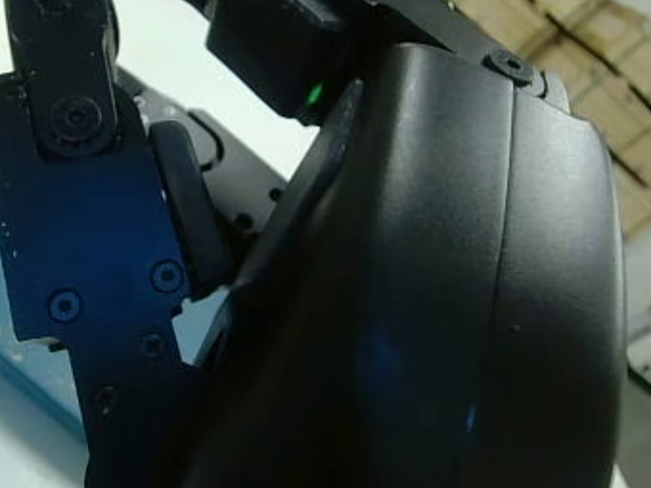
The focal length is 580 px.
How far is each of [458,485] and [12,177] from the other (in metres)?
0.064

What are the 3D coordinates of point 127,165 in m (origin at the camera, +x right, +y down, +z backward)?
(-0.028, -0.011, -0.077)

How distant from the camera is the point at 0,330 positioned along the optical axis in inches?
7.20

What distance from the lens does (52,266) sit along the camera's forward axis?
7.4 cm

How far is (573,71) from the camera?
270.5cm

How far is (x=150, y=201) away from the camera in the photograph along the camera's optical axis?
0.078 metres

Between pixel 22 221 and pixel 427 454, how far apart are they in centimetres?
5.7

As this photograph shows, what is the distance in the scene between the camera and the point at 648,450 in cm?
286.6

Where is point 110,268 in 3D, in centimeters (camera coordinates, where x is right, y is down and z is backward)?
(-2.9, 0.4, -7.6)

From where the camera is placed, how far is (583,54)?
8.831 feet

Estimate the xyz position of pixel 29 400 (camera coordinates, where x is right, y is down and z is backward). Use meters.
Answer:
(-0.096, 0.052, -0.180)

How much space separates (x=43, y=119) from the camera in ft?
0.239

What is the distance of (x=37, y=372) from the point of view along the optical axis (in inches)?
7.23

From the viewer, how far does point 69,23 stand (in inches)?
2.89
